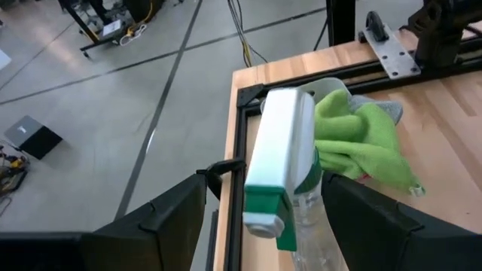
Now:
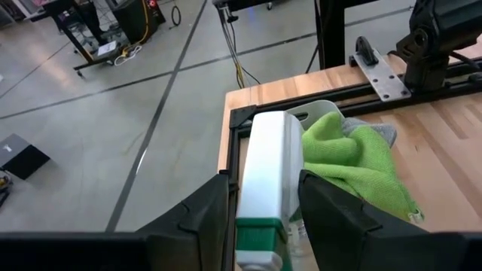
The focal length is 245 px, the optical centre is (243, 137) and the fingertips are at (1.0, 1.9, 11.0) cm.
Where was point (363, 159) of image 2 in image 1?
[367, 135]
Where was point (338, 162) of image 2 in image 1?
[343, 138]
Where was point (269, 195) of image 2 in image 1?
[276, 167]
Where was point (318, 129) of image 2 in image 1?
[324, 106]
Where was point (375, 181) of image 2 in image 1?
[378, 157]
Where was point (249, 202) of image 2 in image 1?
[257, 172]
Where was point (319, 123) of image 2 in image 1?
[325, 101]
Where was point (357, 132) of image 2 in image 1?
[363, 109]
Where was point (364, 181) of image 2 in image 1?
[367, 156]
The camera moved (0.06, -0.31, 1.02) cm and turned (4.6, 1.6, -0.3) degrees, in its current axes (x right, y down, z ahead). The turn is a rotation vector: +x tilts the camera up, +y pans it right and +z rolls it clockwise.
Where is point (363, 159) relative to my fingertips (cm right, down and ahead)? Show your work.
In image 1: (367, 135)
Lens distortion: small
Without the rotation = (367, 135) rotated by (-4.6, -1.6, 0.3) degrees = (359, 155)
Shift in x = 359 - 363 = -4 px, too small to triangulate
Depth by eye ≈ 28.7 cm
Right of the camera ≈ 14.2 cm
Down from the camera ≈ 2.5 cm
From the fingertips = (right, down, depth) - fingertips = (14.2, 2.5, 28.7) - (1.0, 1.9, 11.0) = (13.2, 0.6, 17.7) cm
Between the fingers? no
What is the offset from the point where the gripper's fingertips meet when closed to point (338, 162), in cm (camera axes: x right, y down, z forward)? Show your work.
In image 1: (343, 138)
Lens distortion: small
Without the rotation = (343, 138) rotated by (-4.6, -1.6, 0.3) degrees = (335, 158)
Shift in y = 158 - 162 = -4 px, too small to triangulate
Depth by eye ≈ 28.0 cm
Right of the camera ≈ 11.0 cm
Down from the camera ≈ 2.8 cm
From the fingertips = (right, down, depth) - fingertips = (11.0, 2.8, 28.0) - (1.0, 1.9, 11.0) = (10.0, 0.9, 17.0) cm
Between the fingers? no
